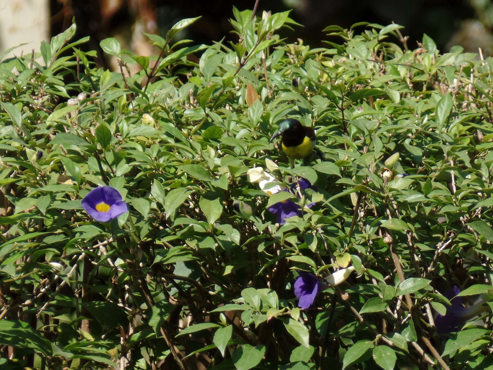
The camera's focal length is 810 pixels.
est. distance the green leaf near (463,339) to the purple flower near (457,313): 8.0 centimetres
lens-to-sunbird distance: 79.5 centimetres
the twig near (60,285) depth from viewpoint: 80.7 centimetres
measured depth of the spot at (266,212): 81.0 centimetres
